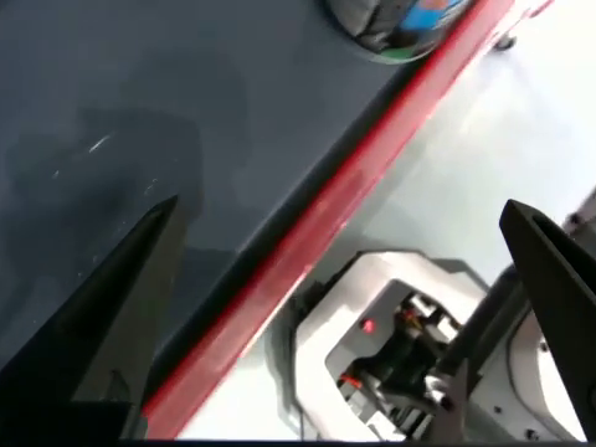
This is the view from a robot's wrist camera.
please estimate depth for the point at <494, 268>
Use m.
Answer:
1.189 metres.
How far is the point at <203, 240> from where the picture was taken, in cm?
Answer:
16.8 centimetres.
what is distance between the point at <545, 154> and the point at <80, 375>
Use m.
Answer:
1.506 metres.
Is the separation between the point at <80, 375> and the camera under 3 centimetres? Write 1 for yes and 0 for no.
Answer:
0
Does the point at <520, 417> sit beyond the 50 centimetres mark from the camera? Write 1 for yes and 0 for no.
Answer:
0
